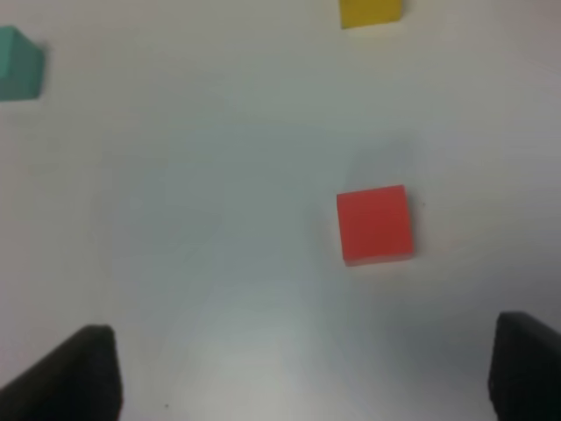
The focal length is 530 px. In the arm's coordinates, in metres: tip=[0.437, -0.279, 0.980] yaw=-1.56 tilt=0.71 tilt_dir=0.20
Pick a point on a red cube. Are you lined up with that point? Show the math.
Red cube: pixel (376, 224)
Spot straight below the gripper: (332, 364)
Gap right in the image ~ 0.029 m
Gap up in the image ~ 0.077 m
Image right, in the arm's axes = (cos(yaw), sin(yaw)) = (cos(-1.56), sin(-1.56)) = (0.011, -1.000)
Image up, in the arm's axes = (-sin(yaw), cos(yaw)) = (1.000, 0.011)
Move = gap right * image right + gap up * image up = 0.029 * (0.011, -1.000) + 0.077 * (1.000, 0.011) = (0.077, -0.028) m
Goal = tip + move = (0.437, -0.279) + (0.077, -0.028) = (0.514, -0.307) m
Distance to move = sqrt(0.077**2 + (-0.028)**2) = 0.082 m
Lined up (within 0.02 m)? 0.082 >= 0.02, so no
